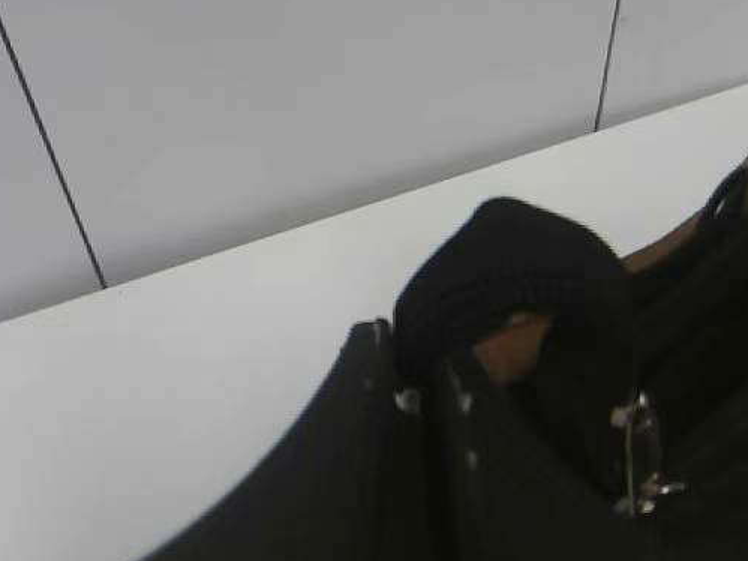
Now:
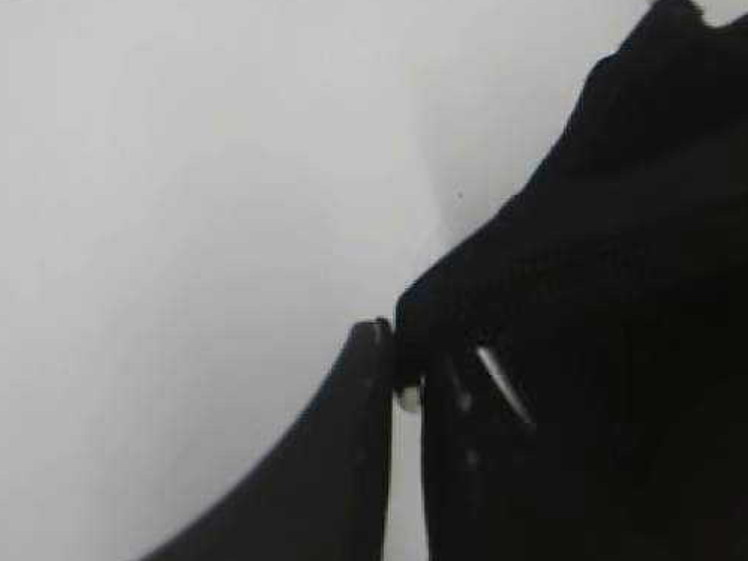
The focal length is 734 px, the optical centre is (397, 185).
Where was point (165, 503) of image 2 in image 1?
out of view
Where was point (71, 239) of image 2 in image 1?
out of view
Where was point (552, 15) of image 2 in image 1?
[321, 299]
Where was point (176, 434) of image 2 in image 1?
out of view
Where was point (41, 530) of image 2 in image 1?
out of view
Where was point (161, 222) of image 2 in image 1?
out of view
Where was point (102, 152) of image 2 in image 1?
out of view
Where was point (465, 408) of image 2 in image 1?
on the gripper
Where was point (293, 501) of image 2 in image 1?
on the gripper
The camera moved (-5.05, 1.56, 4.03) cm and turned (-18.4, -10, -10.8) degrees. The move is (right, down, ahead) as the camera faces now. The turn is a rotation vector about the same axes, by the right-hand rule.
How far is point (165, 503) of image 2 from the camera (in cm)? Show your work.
Match in image 1: out of view, so can't triangulate
Depth ≈ 25.1 cm
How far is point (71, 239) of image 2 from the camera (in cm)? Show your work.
Match in image 1: out of view, so can't triangulate
Depth ≈ 30.6 cm
